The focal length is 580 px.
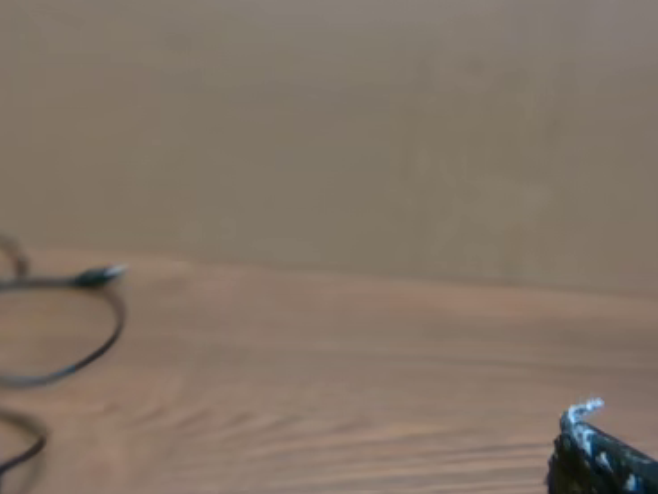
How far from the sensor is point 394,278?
65.7 cm

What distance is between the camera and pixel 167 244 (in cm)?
62.7

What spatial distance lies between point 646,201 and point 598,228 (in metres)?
0.058

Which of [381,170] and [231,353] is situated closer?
[231,353]

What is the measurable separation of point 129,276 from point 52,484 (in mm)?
272

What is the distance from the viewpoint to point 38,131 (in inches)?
22.41

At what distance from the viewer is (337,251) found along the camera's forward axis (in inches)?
25.68

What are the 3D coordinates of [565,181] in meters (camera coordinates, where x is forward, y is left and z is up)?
(0.653, -0.255, 0.071)

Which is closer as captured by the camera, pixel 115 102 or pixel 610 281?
pixel 115 102

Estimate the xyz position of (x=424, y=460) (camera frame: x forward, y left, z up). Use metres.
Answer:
(0.395, -0.063, -0.143)

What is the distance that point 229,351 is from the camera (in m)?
0.478

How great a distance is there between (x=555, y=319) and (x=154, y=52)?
1.594 feet

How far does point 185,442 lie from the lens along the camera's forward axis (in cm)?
37.4

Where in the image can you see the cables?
(101, 278)

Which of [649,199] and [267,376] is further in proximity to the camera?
[649,199]

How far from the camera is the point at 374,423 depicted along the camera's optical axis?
422mm

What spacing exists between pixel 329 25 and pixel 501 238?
30.0cm

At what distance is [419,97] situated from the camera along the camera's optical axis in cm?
60.0
